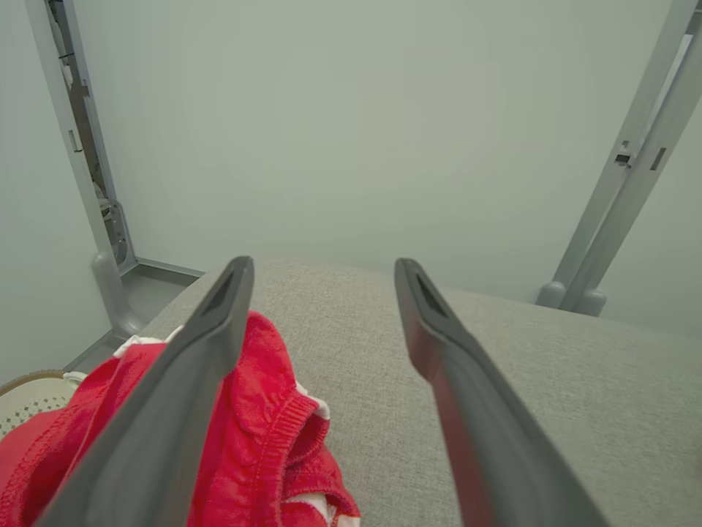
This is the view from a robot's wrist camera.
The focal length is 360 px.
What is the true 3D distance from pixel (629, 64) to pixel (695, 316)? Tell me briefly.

The real-world distance between pixel (629, 64) and pixel (695, 316) is approximately 45.6 centimetres.

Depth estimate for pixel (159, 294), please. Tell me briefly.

Pixel (159, 294) appears at a camera distance of 86.8 centimetres.

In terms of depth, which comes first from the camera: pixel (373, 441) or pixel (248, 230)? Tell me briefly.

Between pixel (373, 441) and pixel (248, 230), the one more in the foreground is pixel (373, 441).

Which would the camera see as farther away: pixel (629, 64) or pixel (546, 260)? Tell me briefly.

Between pixel (629, 64) and pixel (546, 260), the one lying at greater depth is pixel (546, 260).

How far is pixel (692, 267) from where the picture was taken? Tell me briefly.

From where the picture was taken, pixel (692, 267) is about 62.6 centimetres away.

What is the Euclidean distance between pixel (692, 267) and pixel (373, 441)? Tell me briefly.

In the real scene, pixel (692, 267) and pixel (373, 441) are separated by 66.9 centimetres, point to point.

